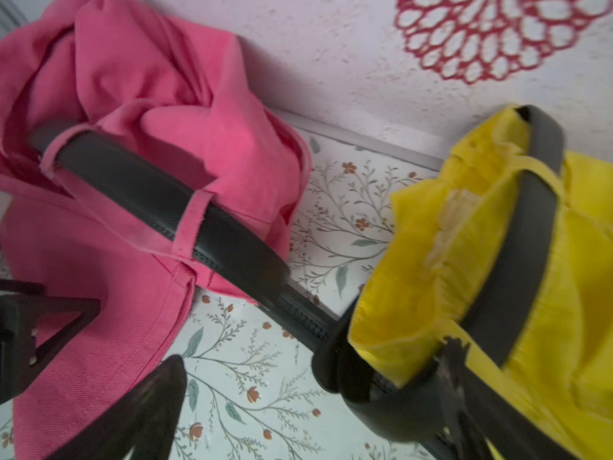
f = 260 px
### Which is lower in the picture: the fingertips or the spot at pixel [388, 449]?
In the picture, the spot at pixel [388, 449] appears lower than the fingertips.

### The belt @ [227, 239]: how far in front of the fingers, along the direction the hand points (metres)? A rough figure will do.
Around 0.09m to go.

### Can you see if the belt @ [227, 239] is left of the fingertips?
yes

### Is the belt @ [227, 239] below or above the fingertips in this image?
In the image, the belt @ [227, 239] is above the fingertips.

